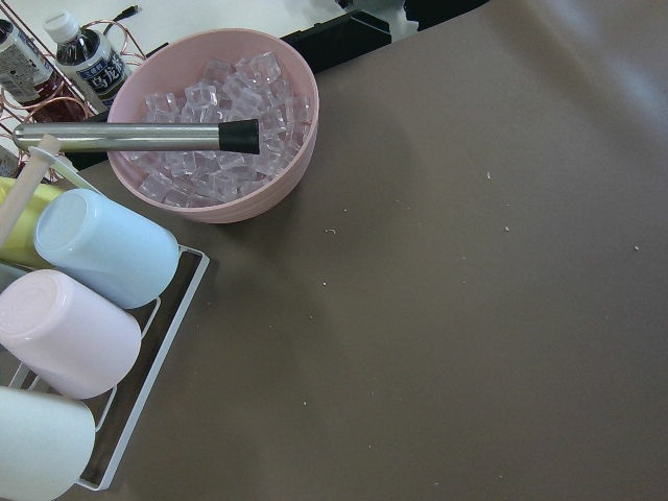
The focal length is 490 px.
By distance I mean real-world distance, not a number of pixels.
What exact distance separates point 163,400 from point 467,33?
50.9cm

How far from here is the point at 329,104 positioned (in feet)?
1.800

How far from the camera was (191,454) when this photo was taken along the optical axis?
427 mm

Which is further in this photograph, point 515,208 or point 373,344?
point 515,208

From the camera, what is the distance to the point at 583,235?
45.2cm

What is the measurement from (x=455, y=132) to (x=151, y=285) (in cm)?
33.8

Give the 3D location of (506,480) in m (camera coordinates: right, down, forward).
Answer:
(0.137, 0.182, 0.387)

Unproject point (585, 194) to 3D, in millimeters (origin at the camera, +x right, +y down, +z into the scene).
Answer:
(241, -57, 467)

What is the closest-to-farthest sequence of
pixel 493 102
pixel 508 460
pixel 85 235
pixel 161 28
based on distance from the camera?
pixel 85 235 → pixel 508 460 → pixel 493 102 → pixel 161 28

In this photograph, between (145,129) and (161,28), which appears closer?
(145,129)

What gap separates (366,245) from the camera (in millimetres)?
478

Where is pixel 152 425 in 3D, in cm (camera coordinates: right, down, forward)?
(-16.5, 15.7, 44.2)

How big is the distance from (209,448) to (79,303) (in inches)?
7.04

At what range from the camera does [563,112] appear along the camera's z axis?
503 millimetres

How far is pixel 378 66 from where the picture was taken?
0.559 meters

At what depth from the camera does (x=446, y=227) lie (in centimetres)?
47.4

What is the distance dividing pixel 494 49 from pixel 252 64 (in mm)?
271

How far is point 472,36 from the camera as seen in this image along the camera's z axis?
21.87 inches

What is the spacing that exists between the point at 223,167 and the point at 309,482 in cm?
29.5

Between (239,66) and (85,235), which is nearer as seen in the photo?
(85,235)

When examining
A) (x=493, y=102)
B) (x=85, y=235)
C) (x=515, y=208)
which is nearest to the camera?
(x=85, y=235)

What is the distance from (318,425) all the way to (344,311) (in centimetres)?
10.4

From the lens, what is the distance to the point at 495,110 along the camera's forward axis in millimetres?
515
